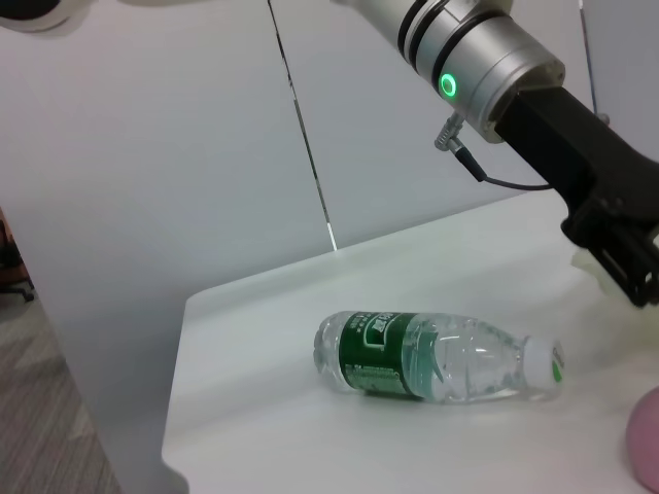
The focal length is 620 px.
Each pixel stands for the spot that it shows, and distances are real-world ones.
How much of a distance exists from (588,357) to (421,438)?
0.138 metres

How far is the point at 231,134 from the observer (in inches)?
32.09

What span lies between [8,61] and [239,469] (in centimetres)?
59.2

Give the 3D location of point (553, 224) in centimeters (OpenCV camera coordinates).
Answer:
(25.6, -2.8, 74.0)

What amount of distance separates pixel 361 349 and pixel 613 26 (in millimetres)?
583

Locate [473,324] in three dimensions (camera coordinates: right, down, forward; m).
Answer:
(0.093, 0.052, 0.425)

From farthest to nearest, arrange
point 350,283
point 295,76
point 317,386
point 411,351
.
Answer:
point 295,76 → point 350,283 → point 317,386 → point 411,351

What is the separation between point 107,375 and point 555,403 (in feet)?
2.170

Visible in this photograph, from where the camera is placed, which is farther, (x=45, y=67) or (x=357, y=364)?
(x=45, y=67)

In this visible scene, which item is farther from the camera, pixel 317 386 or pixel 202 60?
pixel 202 60

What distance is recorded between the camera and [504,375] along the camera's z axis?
0.404 meters

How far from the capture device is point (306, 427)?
1.484 ft

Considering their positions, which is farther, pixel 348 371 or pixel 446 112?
pixel 446 112

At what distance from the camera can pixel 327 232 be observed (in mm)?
876

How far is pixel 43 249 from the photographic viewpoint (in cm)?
81.6

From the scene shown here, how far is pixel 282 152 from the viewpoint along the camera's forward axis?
32.80 inches

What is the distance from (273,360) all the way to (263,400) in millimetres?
70

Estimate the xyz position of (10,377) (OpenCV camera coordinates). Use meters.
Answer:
(-1.494, 0.590, 2.888)

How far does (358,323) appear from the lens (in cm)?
46.1

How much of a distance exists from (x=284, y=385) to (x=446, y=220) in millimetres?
422

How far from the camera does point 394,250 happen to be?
2.612ft

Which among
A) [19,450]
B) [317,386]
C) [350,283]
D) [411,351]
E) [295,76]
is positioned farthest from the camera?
[19,450]

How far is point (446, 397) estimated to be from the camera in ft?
1.398
